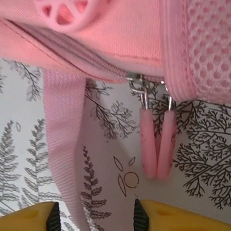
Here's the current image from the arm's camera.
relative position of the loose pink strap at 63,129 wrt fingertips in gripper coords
left by 0.016m, up by 0.011m, forward by 0.044m
